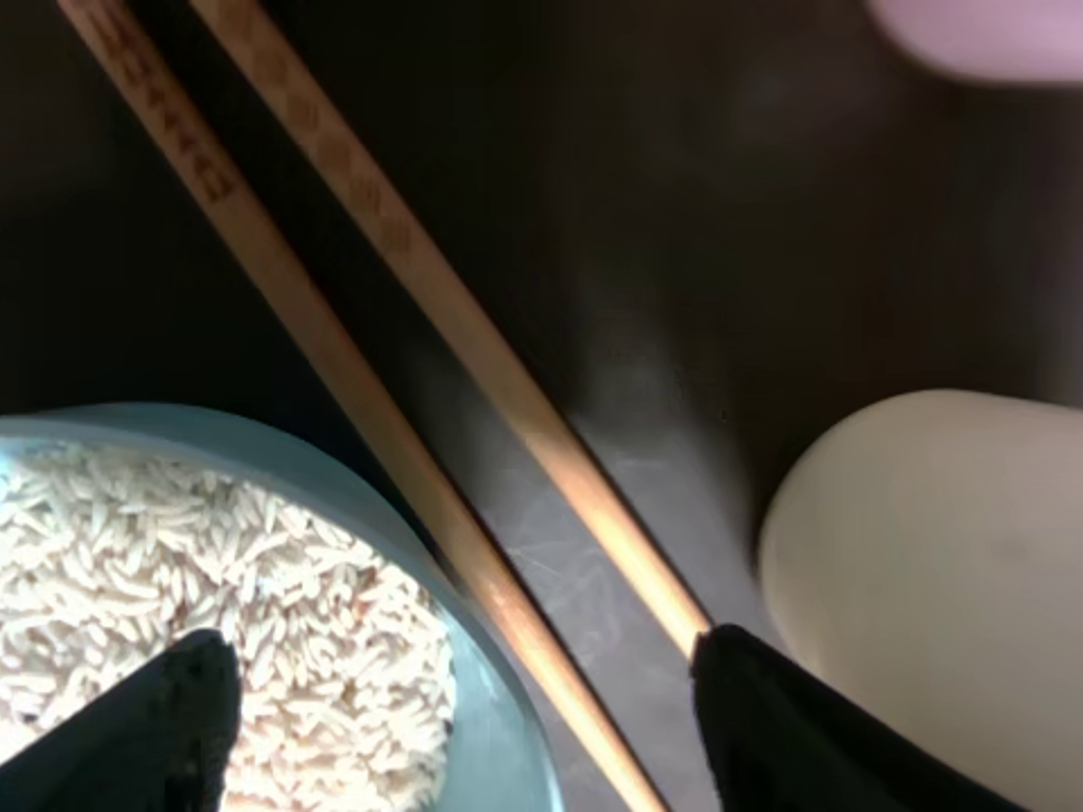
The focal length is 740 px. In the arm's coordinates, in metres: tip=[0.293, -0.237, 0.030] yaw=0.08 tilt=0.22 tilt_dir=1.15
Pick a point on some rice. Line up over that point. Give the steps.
Rice: pixel (104, 551)
Where the gripper would land: (431, 544)
Error right in the image ≈ -0.054 m
Error up in the image ≈ 0.003 m
Image right, in the arm's axes = (cos(yaw), sin(yaw)) = (cos(0.08), sin(0.08)) = (0.997, 0.080)
Image up, in the arm's axes = (-sin(yaw), cos(yaw)) = (-0.080, 0.997)
Move = error right · image right + error up · image up = -0.054 · (0.997, 0.080) + 0.003 · (-0.080, 0.997) = (-0.054, -0.001) m
Goal = tip + move = (0.293, -0.237) + (-0.054, -0.001) = (0.239, -0.238) m
Length of the move = √((-0.054)² + (-0.001)²) = 0.054 m
Lined up before moving (within 0.02 m)? 0.054 ≥ 0.02, so no
